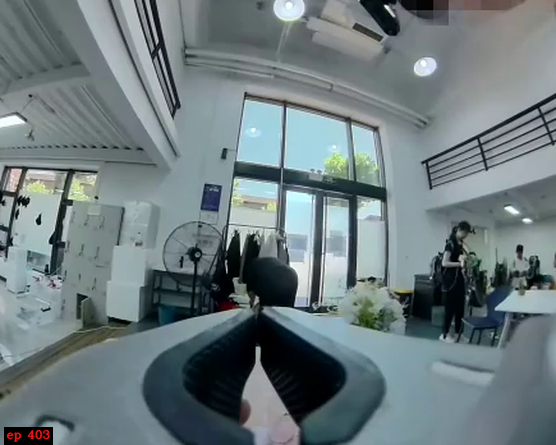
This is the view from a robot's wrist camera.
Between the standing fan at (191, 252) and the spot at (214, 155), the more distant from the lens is the spot at (214, 155).
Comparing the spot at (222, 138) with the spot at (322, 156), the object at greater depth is the spot at (322, 156).
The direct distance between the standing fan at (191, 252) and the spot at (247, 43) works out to 4.6 m.
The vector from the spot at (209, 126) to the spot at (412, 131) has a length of 5.2 m.
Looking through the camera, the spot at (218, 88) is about 3.2 m away.
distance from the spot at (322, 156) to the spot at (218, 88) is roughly 2.6 m
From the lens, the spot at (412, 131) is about 4.4 m away.
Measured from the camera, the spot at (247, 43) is 3.3 m away.
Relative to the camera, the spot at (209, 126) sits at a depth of 3.1 m.
